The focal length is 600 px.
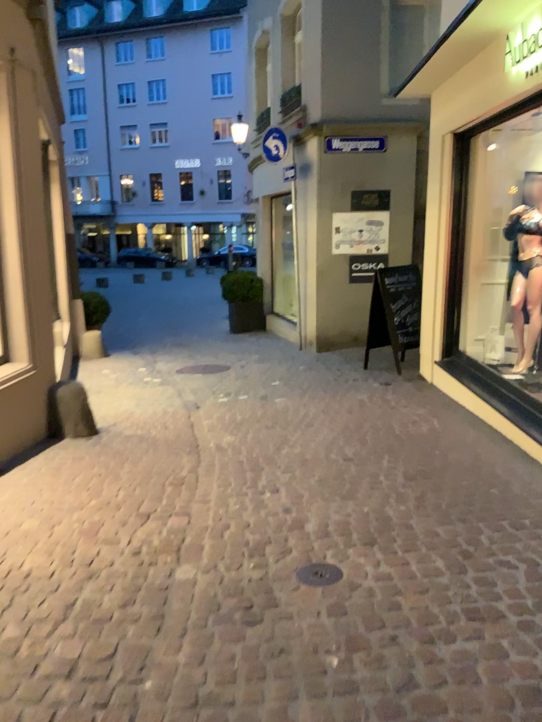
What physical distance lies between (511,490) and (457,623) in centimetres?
143

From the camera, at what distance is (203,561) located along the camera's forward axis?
2.81 m

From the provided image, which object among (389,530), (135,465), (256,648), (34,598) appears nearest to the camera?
(256,648)

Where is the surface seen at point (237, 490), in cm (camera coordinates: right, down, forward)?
(-20, 84, 367)

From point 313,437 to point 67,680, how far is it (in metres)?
2.87

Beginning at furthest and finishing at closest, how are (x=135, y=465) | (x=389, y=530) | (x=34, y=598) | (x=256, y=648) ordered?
1. (x=135, y=465)
2. (x=389, y=530)
3. (x=34, y=598)
4. (x=256, y=648)

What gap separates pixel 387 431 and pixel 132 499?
2090mm

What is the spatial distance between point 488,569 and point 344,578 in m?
0.62

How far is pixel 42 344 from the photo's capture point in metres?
4.63

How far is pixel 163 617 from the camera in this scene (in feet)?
7.69

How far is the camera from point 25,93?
4.43 meters

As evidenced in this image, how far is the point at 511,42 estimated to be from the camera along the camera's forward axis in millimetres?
3953

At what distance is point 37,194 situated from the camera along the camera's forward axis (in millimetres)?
4559

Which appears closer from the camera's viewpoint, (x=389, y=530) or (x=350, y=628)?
(x=350, y=628)

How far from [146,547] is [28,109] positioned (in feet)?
11.0

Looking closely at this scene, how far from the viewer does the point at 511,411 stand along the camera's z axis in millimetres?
4691

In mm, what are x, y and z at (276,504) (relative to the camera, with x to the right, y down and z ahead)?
(39, 865, 3438)

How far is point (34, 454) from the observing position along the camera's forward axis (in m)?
4.42

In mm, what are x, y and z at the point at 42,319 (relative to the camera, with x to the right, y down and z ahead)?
(-1745, -264, 4633)

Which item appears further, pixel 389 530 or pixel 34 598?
pixel 389 530

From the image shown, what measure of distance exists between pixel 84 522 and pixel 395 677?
188 cm

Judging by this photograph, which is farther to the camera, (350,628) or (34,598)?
(34,598)

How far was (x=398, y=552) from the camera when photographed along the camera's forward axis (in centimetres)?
280
